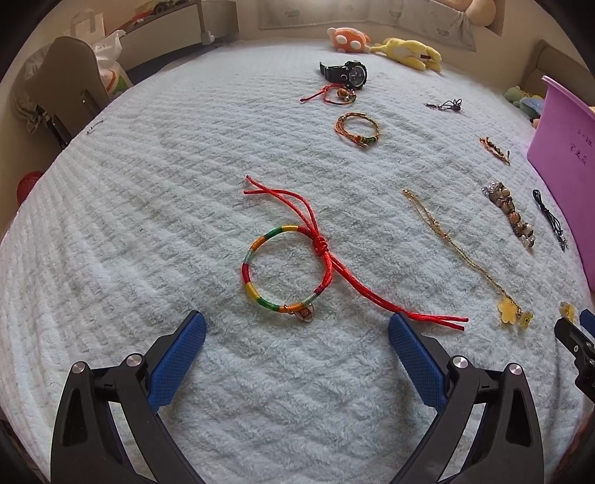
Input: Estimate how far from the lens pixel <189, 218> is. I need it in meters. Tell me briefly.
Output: Pixel <189, 218> lies at roughly 0.146 meters from the camera.
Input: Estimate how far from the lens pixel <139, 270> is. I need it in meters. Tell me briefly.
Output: Pixel <139, 270> lies at roughly 0.123 meters from the camera.
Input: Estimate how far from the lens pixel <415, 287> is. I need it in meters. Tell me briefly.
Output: Pixel <415, 287> lies at roughly 0.117 meters from the camera.
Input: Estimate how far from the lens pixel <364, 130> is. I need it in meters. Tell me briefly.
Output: Pixel <364, 130> lies at roughly 0.210 meters from the camera.
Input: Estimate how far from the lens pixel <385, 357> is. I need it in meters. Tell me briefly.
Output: Pixel <385, 357> lies at roughly 0.097 meters from the camera.
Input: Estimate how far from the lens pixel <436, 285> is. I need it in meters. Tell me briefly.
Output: Pixel <436, 285> lies at roughly 0.117 meters from the camera.
